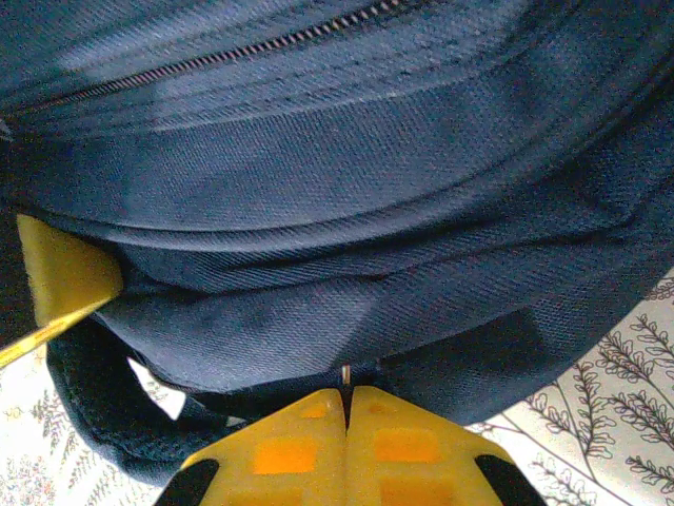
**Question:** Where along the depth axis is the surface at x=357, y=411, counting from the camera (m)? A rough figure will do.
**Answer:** 0.08 m

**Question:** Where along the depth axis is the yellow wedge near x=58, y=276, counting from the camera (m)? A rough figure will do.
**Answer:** 0.09 m

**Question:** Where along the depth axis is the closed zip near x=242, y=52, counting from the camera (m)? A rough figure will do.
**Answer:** 0.07 m

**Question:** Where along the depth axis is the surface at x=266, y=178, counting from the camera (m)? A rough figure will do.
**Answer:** 0.08 m

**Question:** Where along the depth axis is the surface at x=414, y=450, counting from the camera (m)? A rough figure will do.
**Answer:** 0.07 m

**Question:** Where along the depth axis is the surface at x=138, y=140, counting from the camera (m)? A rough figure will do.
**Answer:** 0.08 m

